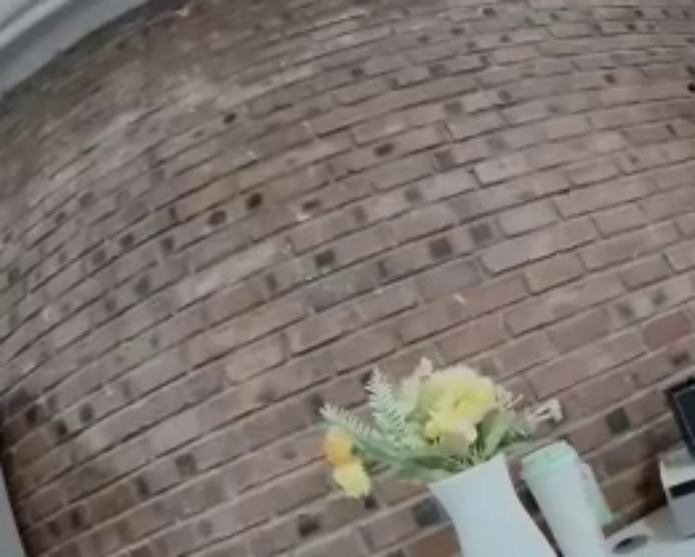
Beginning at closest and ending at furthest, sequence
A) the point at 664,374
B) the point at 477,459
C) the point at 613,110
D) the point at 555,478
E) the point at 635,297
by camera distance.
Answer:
1. the point at 477,459
2. the point at 555,478
3. the point at 664,374
4. the point at 635,297
5. the point at 613,110

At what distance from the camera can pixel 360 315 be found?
2.418 feet

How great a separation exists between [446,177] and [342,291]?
12.15 inches

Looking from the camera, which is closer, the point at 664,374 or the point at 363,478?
the point at 363,478

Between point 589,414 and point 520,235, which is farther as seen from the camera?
point 520,235

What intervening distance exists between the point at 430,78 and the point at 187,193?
57.9cm

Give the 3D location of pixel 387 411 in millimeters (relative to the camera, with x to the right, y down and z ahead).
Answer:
(33, 121, 361)

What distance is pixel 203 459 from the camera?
2.289 ft

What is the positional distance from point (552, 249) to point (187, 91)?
3.119 ft

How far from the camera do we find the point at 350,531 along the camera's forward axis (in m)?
0.598

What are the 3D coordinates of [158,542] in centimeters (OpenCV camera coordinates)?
(-38.7, 45.4, 65.9)

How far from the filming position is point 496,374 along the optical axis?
2.124 ft

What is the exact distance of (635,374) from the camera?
0.593m

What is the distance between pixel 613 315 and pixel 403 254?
41.3 cm

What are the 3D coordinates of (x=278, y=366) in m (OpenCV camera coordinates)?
(-0.127, 0.151, 0.733)

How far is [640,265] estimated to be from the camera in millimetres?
671

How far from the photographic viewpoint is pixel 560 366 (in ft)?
2.063

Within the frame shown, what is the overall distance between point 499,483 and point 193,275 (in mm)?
714

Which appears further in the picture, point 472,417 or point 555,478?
point 555,478

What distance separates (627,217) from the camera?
2.348 feet

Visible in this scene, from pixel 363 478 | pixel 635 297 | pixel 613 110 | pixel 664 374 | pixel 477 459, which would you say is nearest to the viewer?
pixel 477 459

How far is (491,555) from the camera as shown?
0.956ft

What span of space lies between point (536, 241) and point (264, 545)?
29.49 inches
